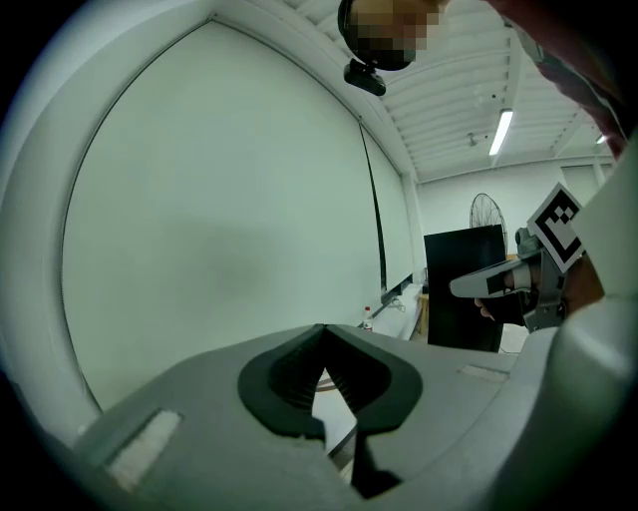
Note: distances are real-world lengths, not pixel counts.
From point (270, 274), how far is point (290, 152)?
1.856ft

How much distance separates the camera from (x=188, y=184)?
0.33 meters

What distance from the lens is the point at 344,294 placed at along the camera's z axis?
83.9 cm

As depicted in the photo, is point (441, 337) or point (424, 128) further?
point (424, 128)

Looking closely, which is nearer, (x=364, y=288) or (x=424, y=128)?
(x=364, y=288)

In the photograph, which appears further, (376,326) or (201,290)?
(376,326)

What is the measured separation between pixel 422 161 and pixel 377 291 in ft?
10.56

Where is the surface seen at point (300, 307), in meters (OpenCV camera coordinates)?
(-0.088, 0.226, 0.598)

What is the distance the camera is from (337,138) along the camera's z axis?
972mm

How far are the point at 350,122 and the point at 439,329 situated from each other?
1.86 metres

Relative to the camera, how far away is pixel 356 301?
0.93m

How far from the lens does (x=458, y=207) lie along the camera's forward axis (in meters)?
2.78

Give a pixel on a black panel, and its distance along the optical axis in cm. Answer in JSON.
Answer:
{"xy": [461, 257], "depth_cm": 57.9}

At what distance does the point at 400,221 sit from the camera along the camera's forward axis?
2.07 m

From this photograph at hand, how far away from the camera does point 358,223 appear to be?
1040mm

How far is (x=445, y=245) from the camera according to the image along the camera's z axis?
62.9 cm

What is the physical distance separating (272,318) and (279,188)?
0.50m

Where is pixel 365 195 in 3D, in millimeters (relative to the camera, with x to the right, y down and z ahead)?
(368, -492, 1199)
